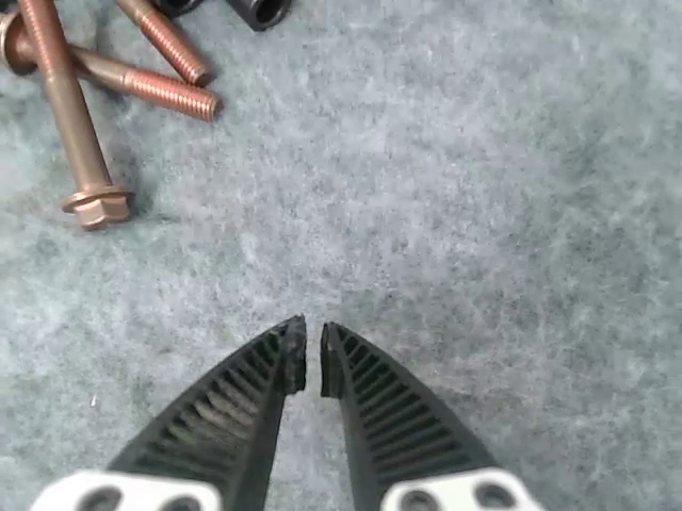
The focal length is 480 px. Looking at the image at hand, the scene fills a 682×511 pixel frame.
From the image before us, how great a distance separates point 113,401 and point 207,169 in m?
0.079

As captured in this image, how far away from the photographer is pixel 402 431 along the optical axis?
3.54 inches

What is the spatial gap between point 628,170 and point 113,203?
0.162 metres

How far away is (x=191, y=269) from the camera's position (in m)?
0.154

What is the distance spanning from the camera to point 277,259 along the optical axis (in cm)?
15.4

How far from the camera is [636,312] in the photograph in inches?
5.77

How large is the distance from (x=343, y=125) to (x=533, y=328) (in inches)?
3.53

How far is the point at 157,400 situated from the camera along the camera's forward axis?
5.77 inches

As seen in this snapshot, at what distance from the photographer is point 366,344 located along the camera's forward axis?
0.383ft

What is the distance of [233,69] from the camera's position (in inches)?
6.59

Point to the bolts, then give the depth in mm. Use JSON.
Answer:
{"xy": [65, 112], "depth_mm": 149}

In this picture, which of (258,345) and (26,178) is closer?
(258,345)

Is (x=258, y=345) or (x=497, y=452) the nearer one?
(x=258, y=345)

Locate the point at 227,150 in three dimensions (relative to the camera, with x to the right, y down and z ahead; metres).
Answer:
(-0.042, -0.036, 0.162)

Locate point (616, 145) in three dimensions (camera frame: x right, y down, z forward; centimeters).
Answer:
(8.6, -3.6, 15.6)

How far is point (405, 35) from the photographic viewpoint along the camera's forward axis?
0.168 metres

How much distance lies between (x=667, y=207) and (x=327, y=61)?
121mm
